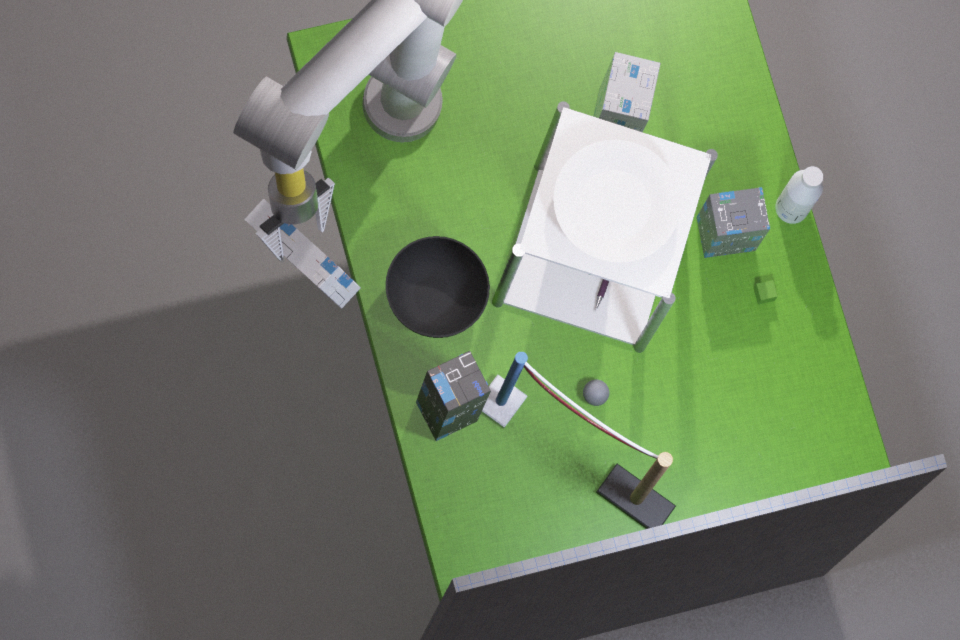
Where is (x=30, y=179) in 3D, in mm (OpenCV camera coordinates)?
(-751, -235, 5509)

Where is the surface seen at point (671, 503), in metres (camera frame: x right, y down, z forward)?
(0.280, 0.268, 4.825)

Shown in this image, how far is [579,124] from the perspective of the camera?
467.6cm

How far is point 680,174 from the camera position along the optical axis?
4.672 metres

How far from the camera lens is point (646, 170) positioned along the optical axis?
465.7 cm

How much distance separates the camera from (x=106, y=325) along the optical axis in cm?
545.9

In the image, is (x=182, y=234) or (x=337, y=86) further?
(x=182, y=234)

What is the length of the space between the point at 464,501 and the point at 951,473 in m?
1.097

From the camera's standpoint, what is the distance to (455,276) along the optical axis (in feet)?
16.034

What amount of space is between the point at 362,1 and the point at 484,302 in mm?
986

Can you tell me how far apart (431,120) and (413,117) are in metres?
0.028

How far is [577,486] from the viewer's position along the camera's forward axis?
4.832 metres

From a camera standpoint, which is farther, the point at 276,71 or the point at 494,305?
the point at 276,71

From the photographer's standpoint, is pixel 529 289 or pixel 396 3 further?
pixel 529 289

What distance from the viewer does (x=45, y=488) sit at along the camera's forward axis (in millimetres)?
5380

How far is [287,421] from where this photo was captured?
17.879 ft

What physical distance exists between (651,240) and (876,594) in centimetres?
110.4
